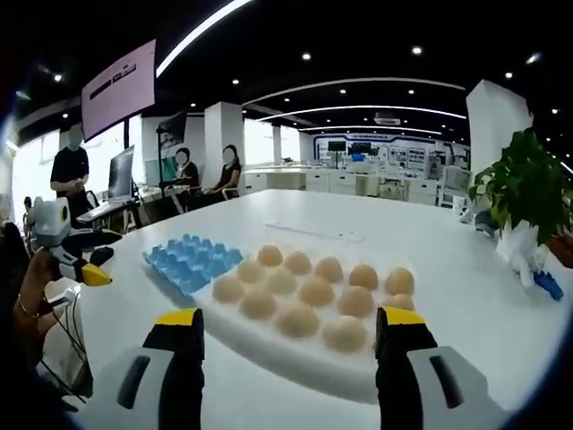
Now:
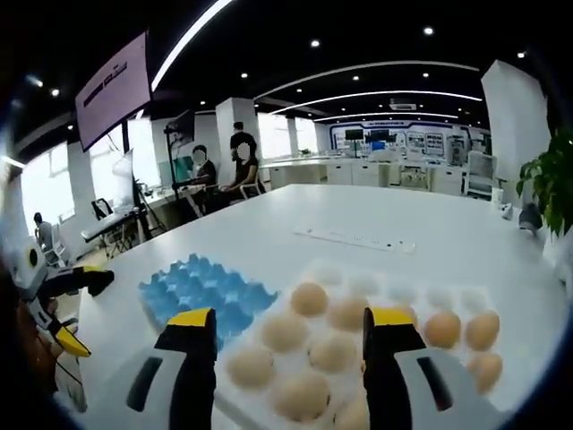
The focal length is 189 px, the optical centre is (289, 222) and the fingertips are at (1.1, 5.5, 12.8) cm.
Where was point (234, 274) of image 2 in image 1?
[219, 245]
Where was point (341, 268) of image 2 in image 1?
[300, 246]
